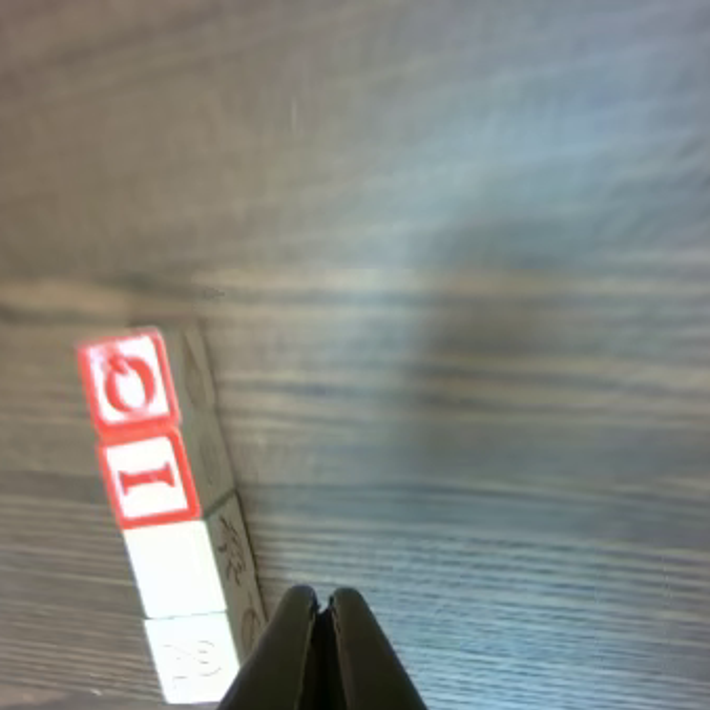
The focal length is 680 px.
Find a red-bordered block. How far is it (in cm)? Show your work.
Pixel: (122, 364)
Opposite edges: (118, 337), (139, 432)
Apparent span = √((139 − 118)² + (432 − 337)²) = 97 px
Physical span ≈ 3.0 cm
Depth = focal length × physical span ÷ apparent span = 680 × 3.0 ÷ 97 = 21.0 cm
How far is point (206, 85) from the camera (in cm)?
22.2
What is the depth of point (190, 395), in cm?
21.9
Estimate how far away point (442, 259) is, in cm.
21.3
